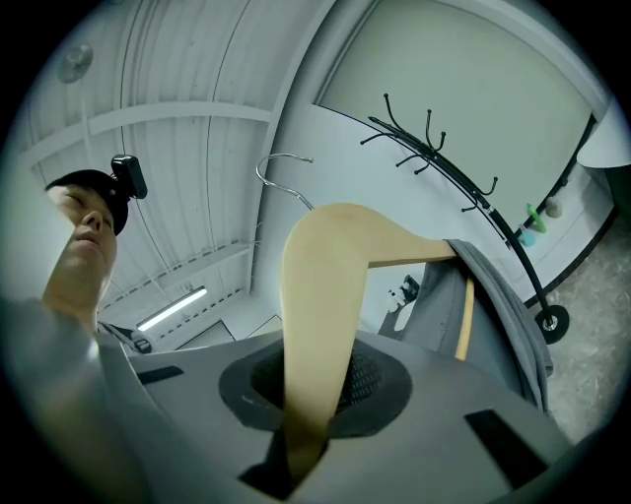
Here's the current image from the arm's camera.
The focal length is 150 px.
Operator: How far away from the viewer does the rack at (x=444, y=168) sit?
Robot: 0.53 m
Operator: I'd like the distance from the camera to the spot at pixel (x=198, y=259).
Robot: 1.88 m
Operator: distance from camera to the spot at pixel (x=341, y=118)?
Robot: 0.94 m
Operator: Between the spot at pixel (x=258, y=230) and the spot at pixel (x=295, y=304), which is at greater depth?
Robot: The spot at pixel (x=258, y=230)
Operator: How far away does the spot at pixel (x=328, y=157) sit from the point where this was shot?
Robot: 1.14 m
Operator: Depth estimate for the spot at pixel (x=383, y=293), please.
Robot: 1.30 m
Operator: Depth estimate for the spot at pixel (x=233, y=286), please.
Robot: 3.18 m
